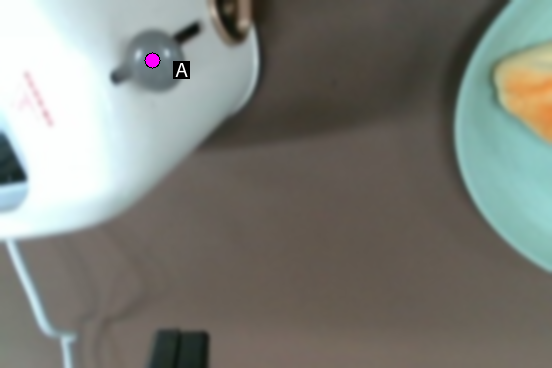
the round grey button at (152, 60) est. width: 23 mm
